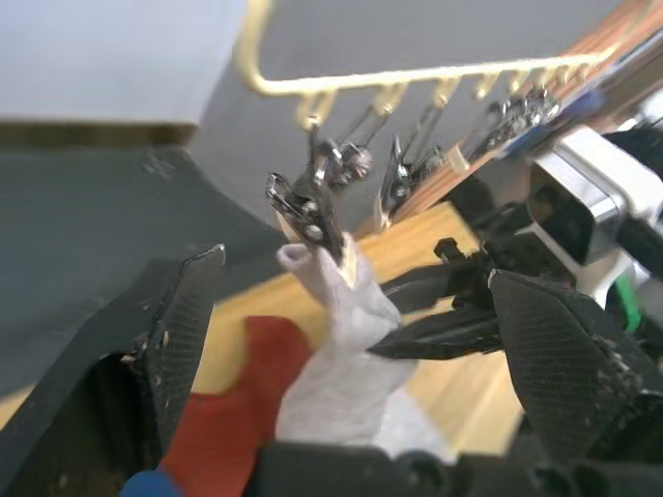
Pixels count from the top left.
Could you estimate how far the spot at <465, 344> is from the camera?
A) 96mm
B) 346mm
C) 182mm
C
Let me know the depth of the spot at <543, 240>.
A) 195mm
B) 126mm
A
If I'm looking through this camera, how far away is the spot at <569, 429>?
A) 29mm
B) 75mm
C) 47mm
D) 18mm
B
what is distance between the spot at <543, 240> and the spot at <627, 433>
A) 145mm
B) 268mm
A
